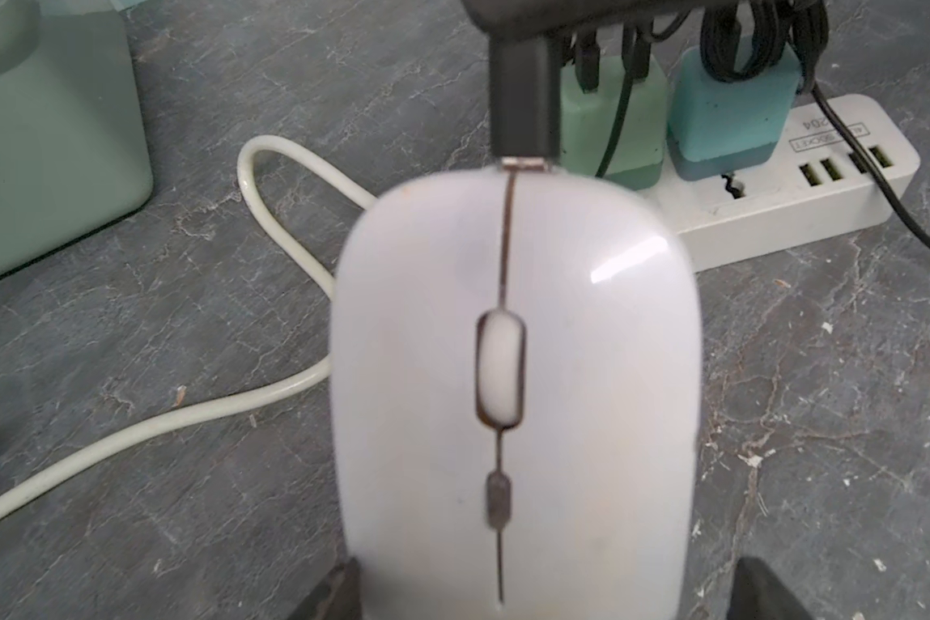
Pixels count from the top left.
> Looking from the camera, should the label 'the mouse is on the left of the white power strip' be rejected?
no
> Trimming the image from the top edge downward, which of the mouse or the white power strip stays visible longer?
the mouse
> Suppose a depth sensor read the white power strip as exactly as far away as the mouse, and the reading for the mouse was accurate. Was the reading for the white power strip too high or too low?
too low
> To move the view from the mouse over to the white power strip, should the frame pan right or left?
right
